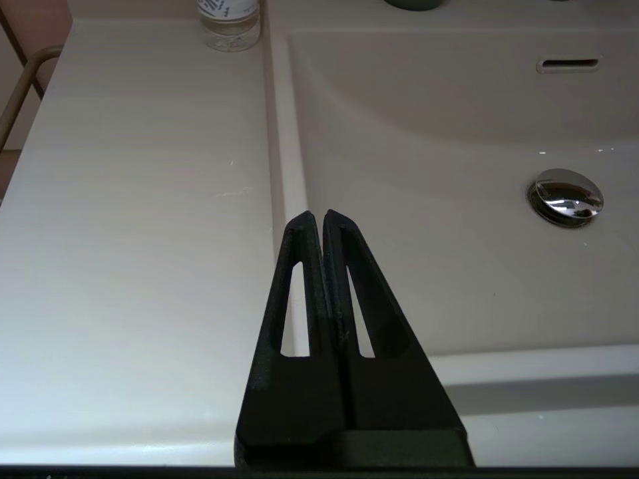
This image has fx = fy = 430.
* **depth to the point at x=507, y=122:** 0.500 metres
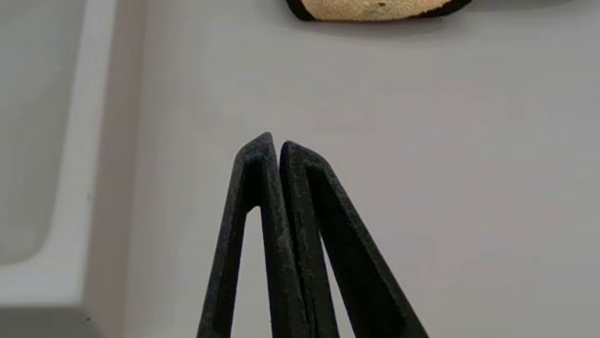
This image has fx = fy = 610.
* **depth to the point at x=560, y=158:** 0.296 metres
